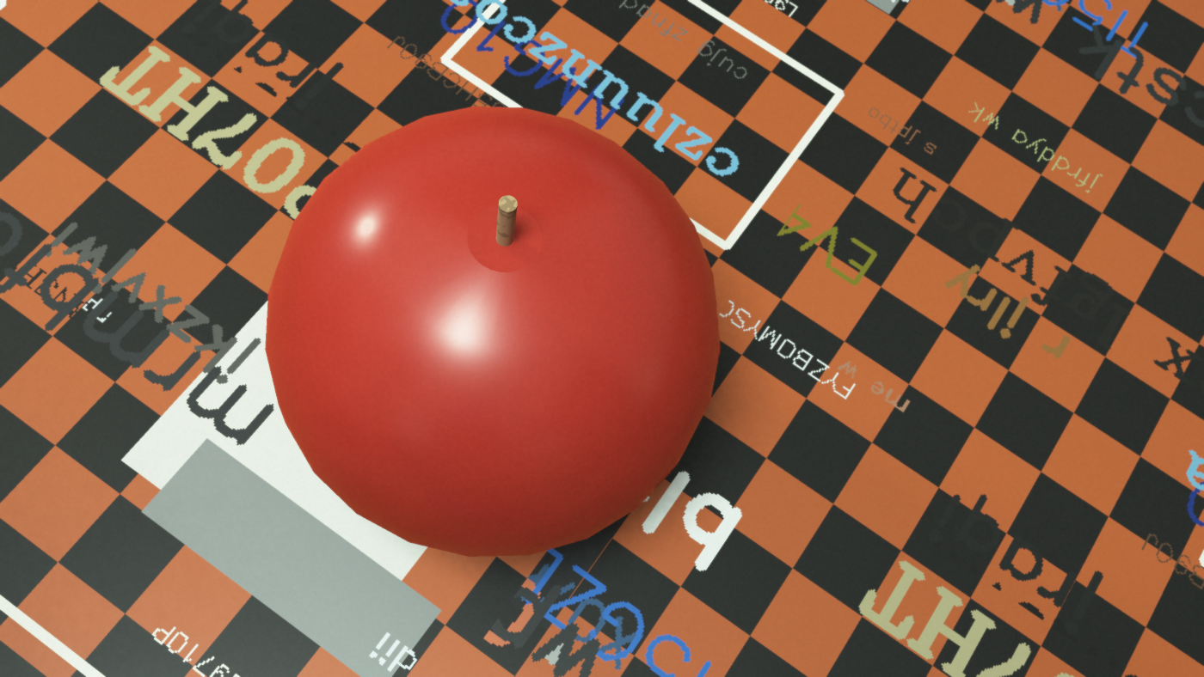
From the camera's viewpoint, is the surface at <481, 559> closer in than the surface at <668, 242>?
No.

What's the z-distance of the surface at <498, 167> from the camera? Round it.
Close to 18 cm.

Find out if the surface at <653, 391> is farther than 40 cm from the camera
No.

If I drew a straight line from the surface at <668, 242> to the surface at <653, 391>, how long would it be? Round it.
Just about 2 cm.

How far apart, point to point, are the surface at <481, 559> and the surface at <870, 427>? Round it.
Straight line: 8 cm.

